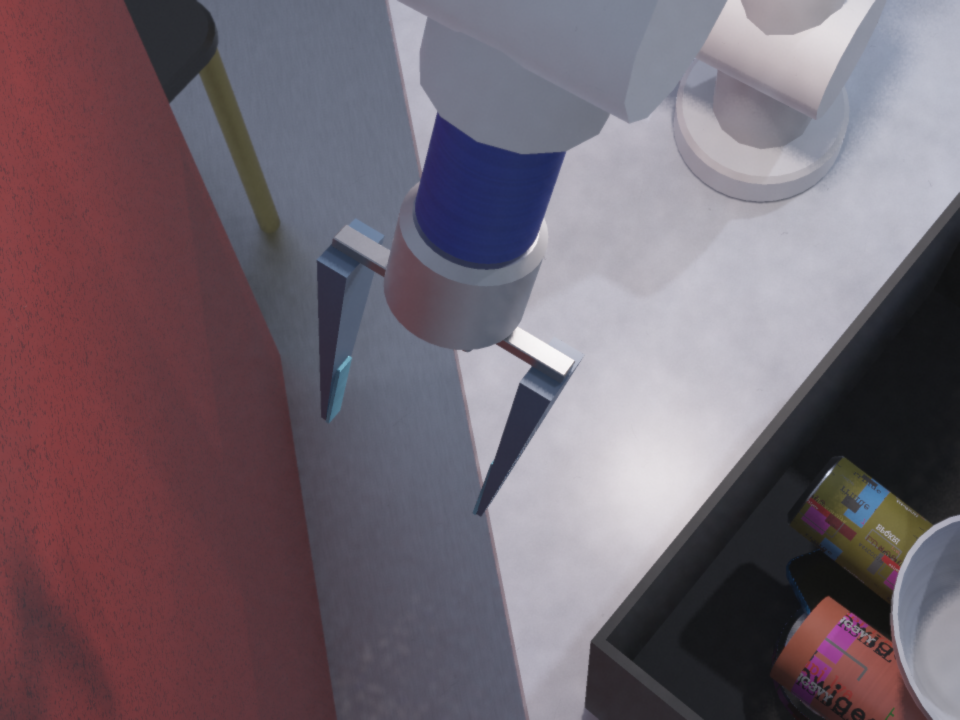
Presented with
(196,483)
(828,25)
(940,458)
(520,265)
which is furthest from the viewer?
(196,483)

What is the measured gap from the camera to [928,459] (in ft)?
3.65

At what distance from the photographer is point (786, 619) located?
107.9 centimetres

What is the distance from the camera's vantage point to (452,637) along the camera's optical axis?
6.416 feet

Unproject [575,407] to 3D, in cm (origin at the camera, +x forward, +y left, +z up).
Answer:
(113.8, -6.5, -3.2)

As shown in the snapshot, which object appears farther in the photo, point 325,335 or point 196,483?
point 196,483

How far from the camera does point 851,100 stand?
121.0cm

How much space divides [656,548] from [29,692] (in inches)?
19.96

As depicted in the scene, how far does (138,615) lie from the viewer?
0.94 m

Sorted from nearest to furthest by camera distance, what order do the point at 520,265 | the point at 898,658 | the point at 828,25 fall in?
the point at 520,265, the point at 898,658, the point at 828,25

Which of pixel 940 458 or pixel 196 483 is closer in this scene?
pixel 940 458

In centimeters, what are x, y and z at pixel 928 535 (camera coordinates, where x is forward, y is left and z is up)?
(91.1, -24.4, -9.5)

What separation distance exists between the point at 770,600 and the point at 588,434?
163 millimetres

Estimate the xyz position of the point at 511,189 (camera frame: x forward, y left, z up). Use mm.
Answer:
(597, -11, 61)

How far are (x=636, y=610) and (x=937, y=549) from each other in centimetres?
17.6

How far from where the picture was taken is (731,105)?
44.49 inches

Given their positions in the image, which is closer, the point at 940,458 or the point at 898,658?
the point at 898,658

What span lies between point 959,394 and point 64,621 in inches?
24.81

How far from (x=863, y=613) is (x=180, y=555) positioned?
44.2 centimetres

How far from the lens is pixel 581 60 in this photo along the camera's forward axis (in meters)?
0.51

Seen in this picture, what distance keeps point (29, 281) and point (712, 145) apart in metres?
0.52

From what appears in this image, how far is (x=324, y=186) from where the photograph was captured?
7.110ft

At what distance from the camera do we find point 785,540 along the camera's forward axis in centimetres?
109.7
